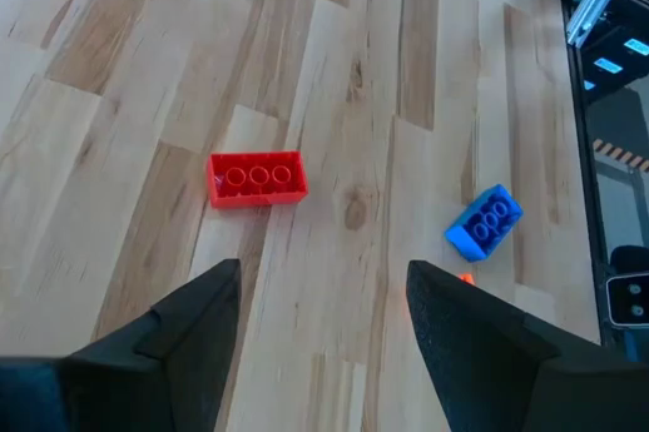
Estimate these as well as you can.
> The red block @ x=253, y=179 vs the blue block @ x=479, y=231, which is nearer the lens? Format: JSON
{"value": "red block"}
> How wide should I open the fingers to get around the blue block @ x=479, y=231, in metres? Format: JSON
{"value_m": 0.037}
